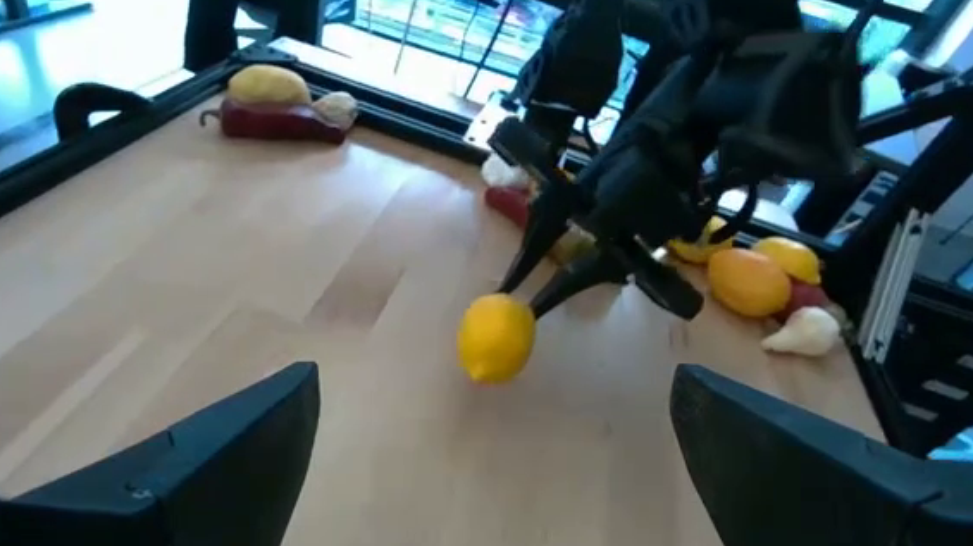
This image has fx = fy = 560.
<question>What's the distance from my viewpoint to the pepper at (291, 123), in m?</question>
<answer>0.569 m</answer>
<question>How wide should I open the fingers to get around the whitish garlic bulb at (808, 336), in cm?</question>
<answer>5.0 cm</answer>
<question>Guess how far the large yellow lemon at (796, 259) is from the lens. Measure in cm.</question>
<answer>54.6 cm</answer>
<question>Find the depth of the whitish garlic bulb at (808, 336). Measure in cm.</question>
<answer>49.0 cm</answer>
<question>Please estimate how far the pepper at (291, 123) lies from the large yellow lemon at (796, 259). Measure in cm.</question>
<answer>52.3 cm</answer>
